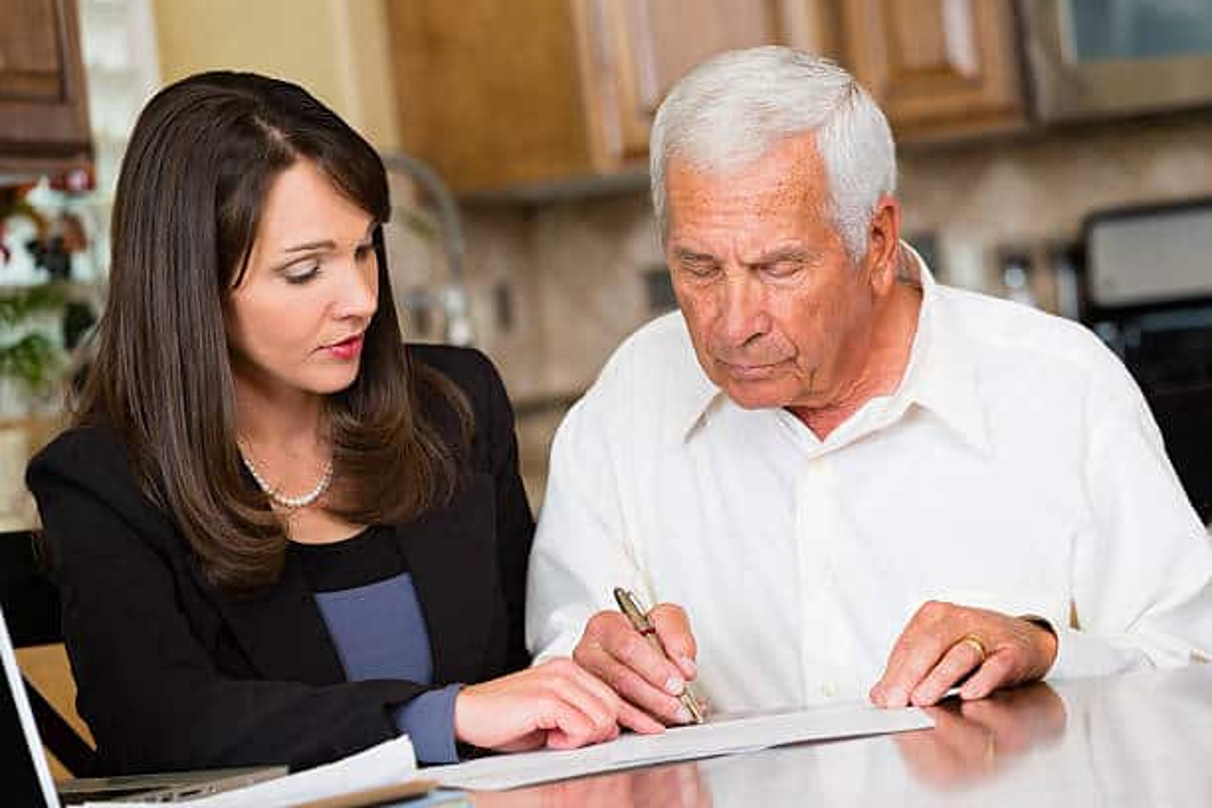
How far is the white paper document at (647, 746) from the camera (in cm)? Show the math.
Edges: (435, 778), (919, 711)
Real size ~ 26.6 cm
Apparent size = sqrt((919 - 435)**2 + (778 - 711)**2) = 489 px
Focal length ~ 2960 px
Distance from the camera = focal length * real size / apparent size = 2960 * 26.6 / 489 = 161.0 cm
